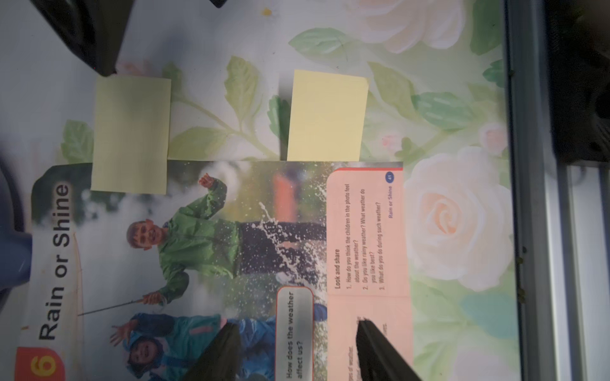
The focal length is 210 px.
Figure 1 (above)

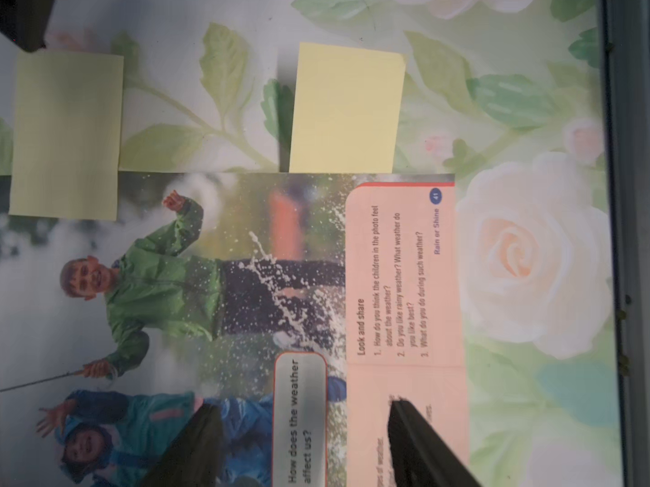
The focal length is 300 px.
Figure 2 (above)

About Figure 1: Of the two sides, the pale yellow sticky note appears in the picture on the left.
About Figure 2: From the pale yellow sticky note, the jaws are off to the right as seen in the photo.
